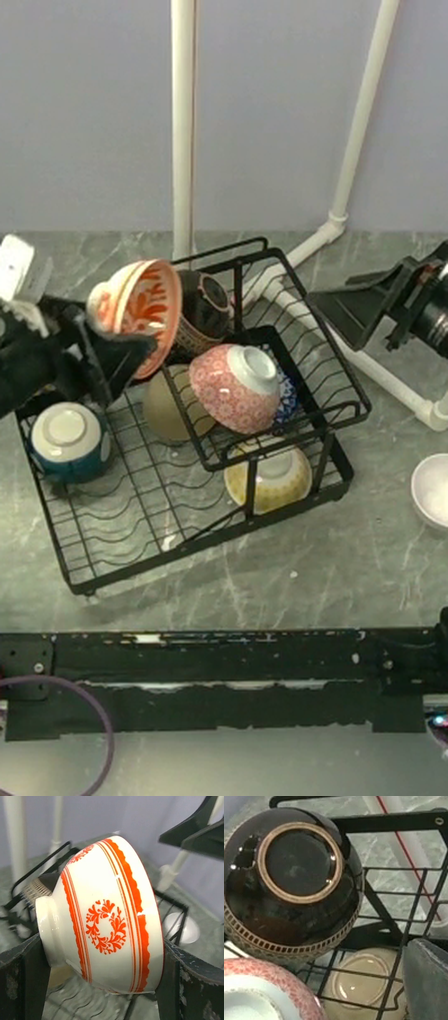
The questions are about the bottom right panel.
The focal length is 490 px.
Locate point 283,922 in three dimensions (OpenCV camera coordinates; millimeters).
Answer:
(-34, 9, 302)

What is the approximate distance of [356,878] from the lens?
1.065 ft

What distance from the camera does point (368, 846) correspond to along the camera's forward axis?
2.311 ft

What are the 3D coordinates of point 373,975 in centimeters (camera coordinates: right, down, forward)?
(3.3, 6.2, 46.1)

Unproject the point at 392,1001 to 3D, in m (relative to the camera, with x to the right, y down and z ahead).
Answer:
(0.049, 0.084, 0.450)

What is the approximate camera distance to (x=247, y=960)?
0.29 m

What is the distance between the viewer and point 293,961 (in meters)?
0.32

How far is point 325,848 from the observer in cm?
30.8

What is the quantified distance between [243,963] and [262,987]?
2.6 centimetres

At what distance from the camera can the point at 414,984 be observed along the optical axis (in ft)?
0.45

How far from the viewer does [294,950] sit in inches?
12.43

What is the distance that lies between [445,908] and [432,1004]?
40.1cm

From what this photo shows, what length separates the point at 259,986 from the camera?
26.6 centimetres

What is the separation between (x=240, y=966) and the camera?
280 mm
